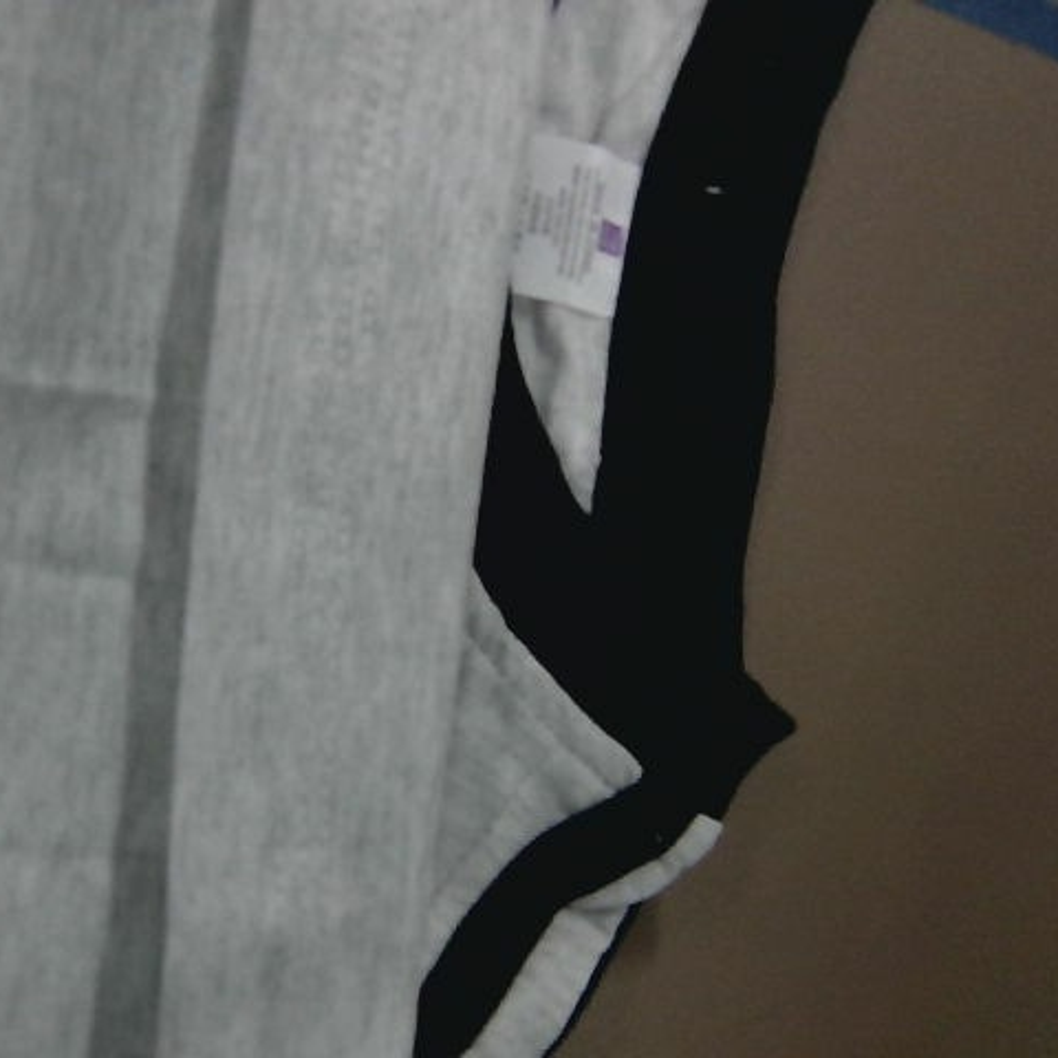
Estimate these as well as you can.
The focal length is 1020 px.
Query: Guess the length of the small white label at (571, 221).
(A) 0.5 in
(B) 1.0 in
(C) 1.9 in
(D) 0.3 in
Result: B
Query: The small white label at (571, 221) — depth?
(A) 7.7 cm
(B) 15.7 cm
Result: B
